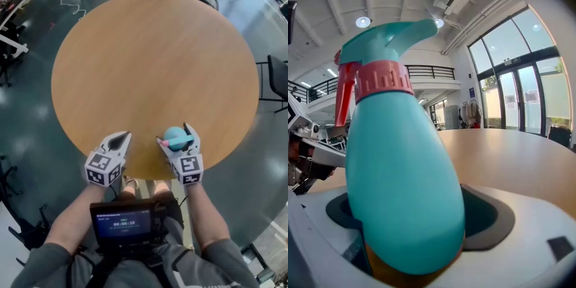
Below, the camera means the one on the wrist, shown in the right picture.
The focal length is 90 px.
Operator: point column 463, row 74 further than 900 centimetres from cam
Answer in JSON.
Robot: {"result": false}
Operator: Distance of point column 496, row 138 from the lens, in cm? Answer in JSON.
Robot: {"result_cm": 41.9}
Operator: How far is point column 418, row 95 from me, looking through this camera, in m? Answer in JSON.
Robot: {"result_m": 4.598}
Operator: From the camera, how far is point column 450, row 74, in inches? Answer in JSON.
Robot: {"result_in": 160.1}
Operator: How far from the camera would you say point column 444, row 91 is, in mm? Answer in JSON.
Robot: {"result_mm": 5265}
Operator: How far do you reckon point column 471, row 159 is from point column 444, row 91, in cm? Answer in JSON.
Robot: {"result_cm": 602.9}
